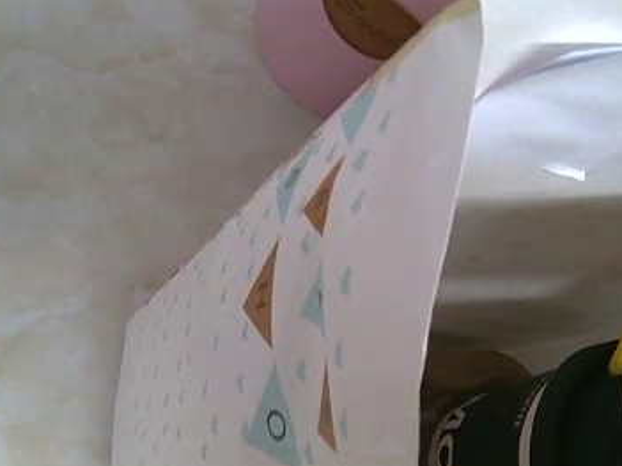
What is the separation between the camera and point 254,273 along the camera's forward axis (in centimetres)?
16.2

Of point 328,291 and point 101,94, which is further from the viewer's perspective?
point 101,94

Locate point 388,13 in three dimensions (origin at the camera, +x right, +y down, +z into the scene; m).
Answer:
(0.035, -0.097, 0.313)

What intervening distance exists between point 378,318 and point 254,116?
0.290 metres

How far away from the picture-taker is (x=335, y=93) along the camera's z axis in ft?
1.225

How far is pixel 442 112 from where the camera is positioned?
10.0cm

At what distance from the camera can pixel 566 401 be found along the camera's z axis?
0.727 feet

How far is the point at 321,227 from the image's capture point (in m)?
0.130

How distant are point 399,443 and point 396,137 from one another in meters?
0.047

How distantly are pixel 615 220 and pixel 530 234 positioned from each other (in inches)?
0.91

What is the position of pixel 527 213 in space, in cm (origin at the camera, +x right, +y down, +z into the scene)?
(5.6, -0.5, 18.0)

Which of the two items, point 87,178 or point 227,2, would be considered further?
point 227,2

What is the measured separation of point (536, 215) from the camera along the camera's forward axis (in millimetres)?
180

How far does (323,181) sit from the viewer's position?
0.134 m

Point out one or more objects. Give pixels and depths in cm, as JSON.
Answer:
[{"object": "paper bag", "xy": [296, 426], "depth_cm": 12.8}]

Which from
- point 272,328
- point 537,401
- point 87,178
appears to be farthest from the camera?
point 87,178

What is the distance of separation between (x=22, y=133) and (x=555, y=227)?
0.249m

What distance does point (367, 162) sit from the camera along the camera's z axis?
117 millimetres
